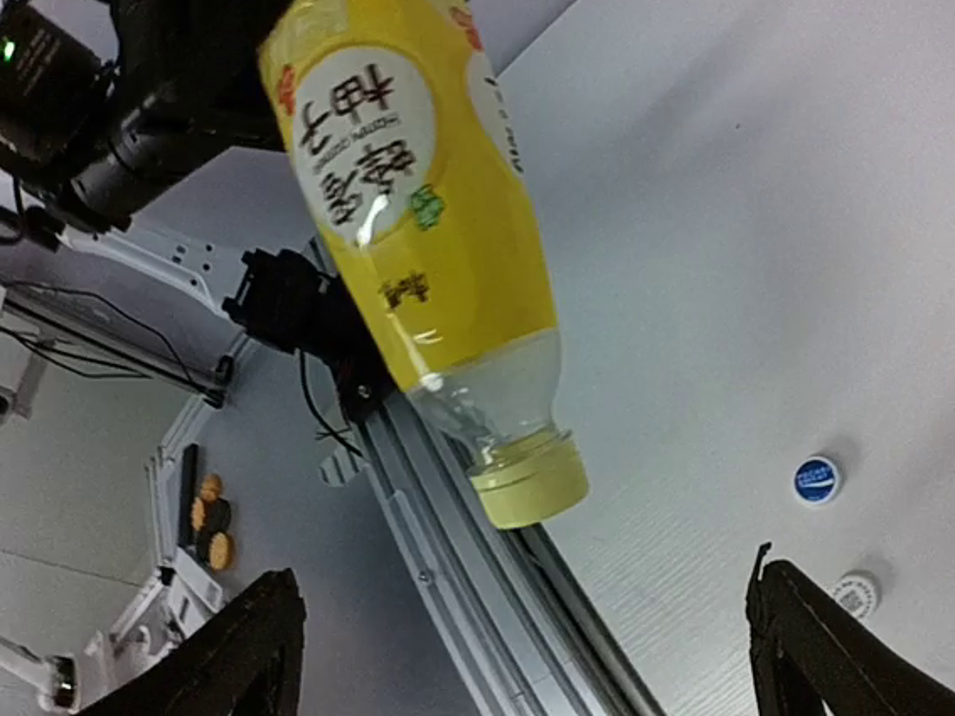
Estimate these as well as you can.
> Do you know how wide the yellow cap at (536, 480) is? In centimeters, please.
Approximately 2.8 cm.
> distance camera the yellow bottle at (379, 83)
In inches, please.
Approximately 5.3 in.
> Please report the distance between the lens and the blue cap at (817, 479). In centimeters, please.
Approximately 29.7 cm.
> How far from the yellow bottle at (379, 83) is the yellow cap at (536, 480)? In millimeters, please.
Approximately 108 mm.
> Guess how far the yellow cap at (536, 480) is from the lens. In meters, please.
Approximately 0.144 m.
